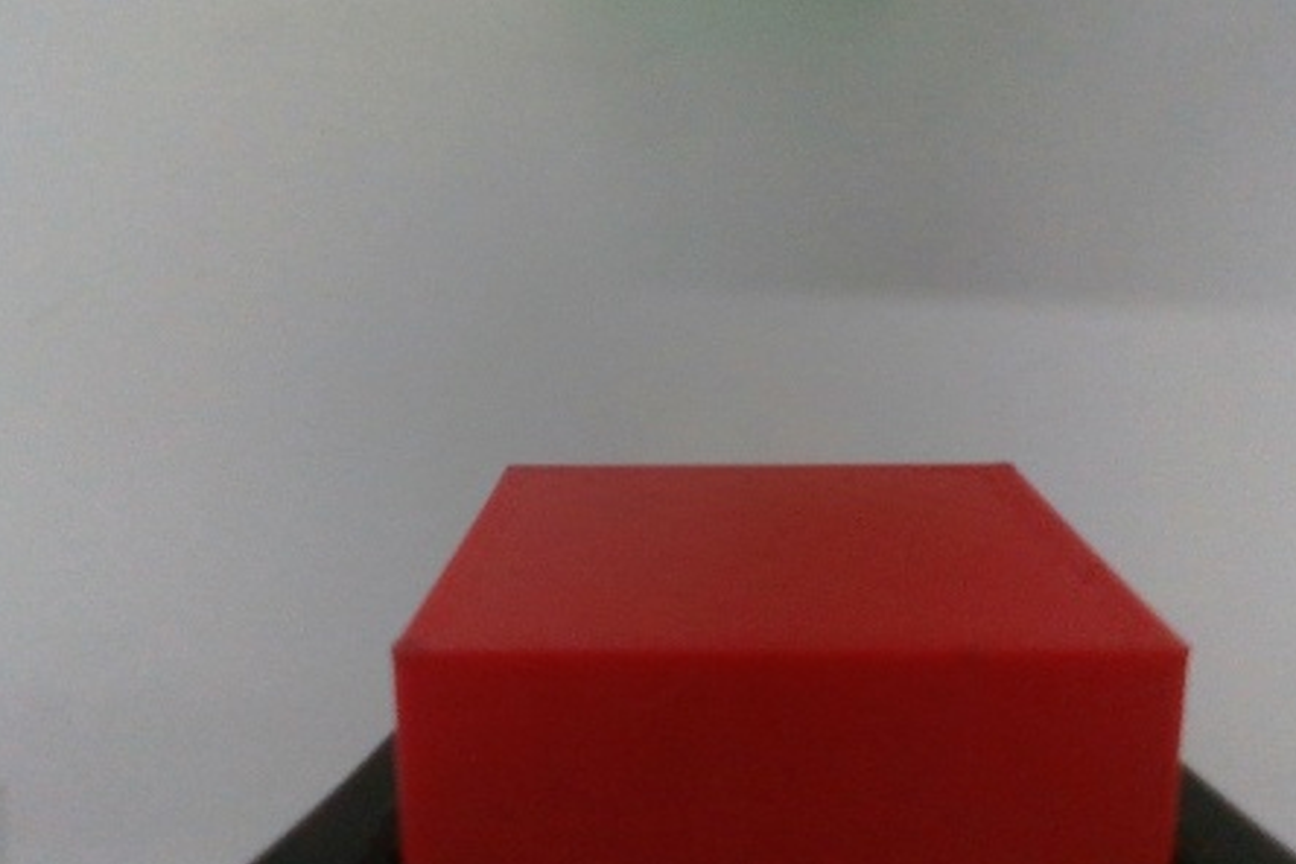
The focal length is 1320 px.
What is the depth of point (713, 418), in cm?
19.8
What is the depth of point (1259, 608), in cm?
20.2
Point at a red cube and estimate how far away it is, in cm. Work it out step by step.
Pixel: (795, 725)
Edges: (395, 732), (1177, 732)
Size in pixels = 1177 - 395 = 782 px
True size ≈ 5.6 cm
Distance = focal length × true size / size in pixels = 1320 × 5.6 / 782 = 9.5 cm
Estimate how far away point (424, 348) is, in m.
0.20
